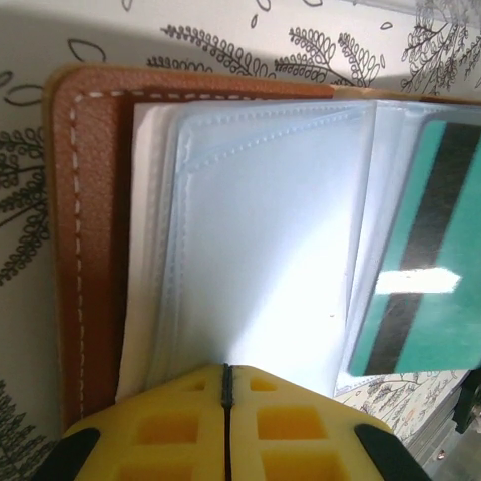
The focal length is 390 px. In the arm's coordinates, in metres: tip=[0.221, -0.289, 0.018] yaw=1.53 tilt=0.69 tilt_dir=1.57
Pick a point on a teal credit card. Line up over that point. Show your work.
Teal credit card: at (463, 230)
Going straight down, the gripper lands at: (210, 369)
Gap right in the image ≈ 0.080 m
Gap up in the image ≈ 0.023 m
Image right, in the arm's axes = (cos(yaw), sin(yaw)) = (cos(1.53), sin(1.53)) = (0.041, 0.999)
Image up, in the arm's axes = (-sin(yaw), cos(yaw)) = (-0.999, 0.041)
Move = gap right · image right + gap up · image up = 0.080 · (0.041, 0.999) + 0.023 · (-0.999, 0.041) = (-0.020, 0.081) m
New position = tip + move = (0.221, -0.289) + (-0.020, 0.081) = (0.201, -0.208) m
Distance to move = √((-0.020)² + 0.081²) = 0.083 m
Lined up already (within 0.02 m)? 0.083 ≥ 0.02, so no
